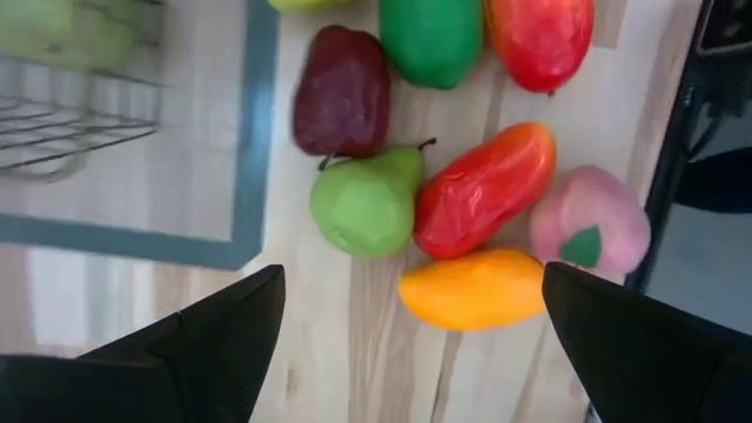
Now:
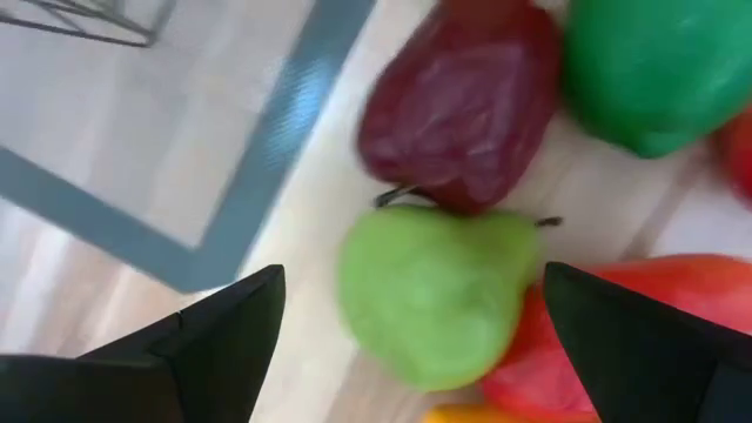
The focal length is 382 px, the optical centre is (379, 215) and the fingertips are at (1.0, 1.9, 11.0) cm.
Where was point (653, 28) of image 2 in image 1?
[415, 27]
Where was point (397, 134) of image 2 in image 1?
[311, 127]
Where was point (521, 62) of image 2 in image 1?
[357, 67]
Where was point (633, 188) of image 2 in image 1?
[472, 104]
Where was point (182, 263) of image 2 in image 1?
[225, 253]
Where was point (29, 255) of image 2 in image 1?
[133, 285]
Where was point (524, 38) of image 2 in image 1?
[355, 53]
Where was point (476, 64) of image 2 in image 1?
[336, 76]
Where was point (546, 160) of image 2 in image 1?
[412, 107]
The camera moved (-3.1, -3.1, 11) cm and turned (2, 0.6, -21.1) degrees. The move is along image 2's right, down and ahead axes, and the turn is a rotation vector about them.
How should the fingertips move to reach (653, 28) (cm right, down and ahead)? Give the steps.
In image 1: (415, 27)
Lens distortion: small
Without the rotation = (415, 27) rotated by (-2, -0.6, 21.1) degrees = (472, 68)
Disparity in x = 472 - 653 = -181 px
Pixels from centre = 472 - 379 = 93 px
Depth = (focal length × move right - pixels from centre × move ahead) / disparity = (382 × (-3.1) - 93 × 11) / (-181) = (-1184.2 - 1023) / (-181) = -2207.2 / (-181) = 12.2 cm
Right of the camera ≈ 8.9 cm
Down from the camera ≈ -6.0 cm
Offset = (right, down, depth) - fingertips = (8.9, -6.0, 12.2) - (1.0, 1.9, 11.0) = (7.9, -7.9, 1.2) cm
Between the fingers? no
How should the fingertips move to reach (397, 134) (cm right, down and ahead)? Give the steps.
In image 1: (311, 127)
Lens distortion: small
Without the rotation = (311, 127) rotated by (-2, -0.6, 21.1) degrees = (341, 121)
Disparity in x = 341 - 397 = -56 px
Pixels from centre = 341 - 379 = -38 px
Depth = (focal length × move right - pixels from centre × move ahead) / disparity = (382 × (-3.1) - (-38) × 11) / (-56) = (-1184.2 - (-418)) / (-56) = -766.2 / (-56) = 13.7 cm
Right of the camera = (x - centre x) × depth / focal length = (397 - 379) × 13.7 / 382 = 0.6 cm
Down from the camera = (y - centre y) × depth / focal length = (134 - 215) × 13.7 / 382 = -2.9 cm
Offset = (right, down, depth) - fingertips = (0.6, -2.9, 13.7) - (1.0, 1.9, 11.0) = (-0.4, -4.8, 2.7) cm
Between the fingers? no
